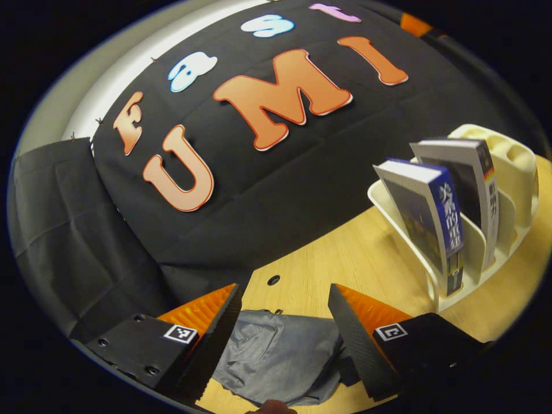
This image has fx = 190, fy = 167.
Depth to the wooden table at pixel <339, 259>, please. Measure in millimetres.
471 mm or so.
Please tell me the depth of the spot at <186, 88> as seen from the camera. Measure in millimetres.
It's 508 mm away.
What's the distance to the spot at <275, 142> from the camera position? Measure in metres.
That's 0.547 m.
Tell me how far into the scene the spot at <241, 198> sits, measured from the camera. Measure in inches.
About 25.3 in from the camera.
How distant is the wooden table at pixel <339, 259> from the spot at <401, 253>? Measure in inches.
Close to 7.2 in.
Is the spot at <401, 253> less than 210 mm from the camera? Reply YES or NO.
NO.
